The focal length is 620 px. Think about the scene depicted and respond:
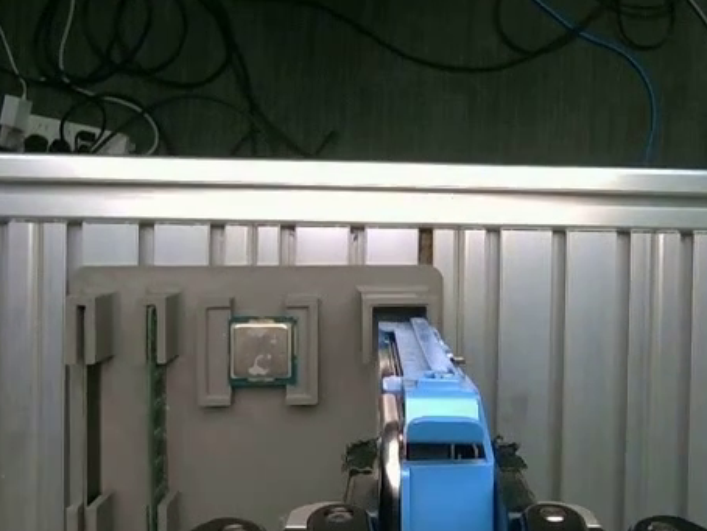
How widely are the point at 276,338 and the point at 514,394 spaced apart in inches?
5.60

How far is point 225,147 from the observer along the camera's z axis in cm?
117.5

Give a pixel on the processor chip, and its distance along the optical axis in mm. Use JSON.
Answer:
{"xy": [260, 352], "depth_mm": 339}

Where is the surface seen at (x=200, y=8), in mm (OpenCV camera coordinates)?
(-287, -483, 1160)

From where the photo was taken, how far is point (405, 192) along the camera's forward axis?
1.163 ft

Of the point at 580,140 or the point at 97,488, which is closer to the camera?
the point at 97,488

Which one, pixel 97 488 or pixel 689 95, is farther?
pixel 689 95

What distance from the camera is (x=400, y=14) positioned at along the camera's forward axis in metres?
1.150

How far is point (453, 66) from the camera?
115.7 centimetres

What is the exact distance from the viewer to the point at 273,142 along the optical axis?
1.172 metres

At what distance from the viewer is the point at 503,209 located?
0.355m

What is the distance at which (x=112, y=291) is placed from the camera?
347 millimetres

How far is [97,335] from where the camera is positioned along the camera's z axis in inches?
13.04

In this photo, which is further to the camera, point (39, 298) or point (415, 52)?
point (415, 52)

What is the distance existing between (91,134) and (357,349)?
98.8cm

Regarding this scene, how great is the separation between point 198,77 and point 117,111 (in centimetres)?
16.3

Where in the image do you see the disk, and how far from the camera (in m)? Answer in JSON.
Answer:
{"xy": [438, 419], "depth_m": 0.141}

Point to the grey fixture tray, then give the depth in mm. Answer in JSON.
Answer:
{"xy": [327, 449], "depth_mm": 352}

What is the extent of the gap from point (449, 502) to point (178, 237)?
260 millimetres

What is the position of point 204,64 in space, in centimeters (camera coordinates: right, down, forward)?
(-27.8, -37.8, 116.6)
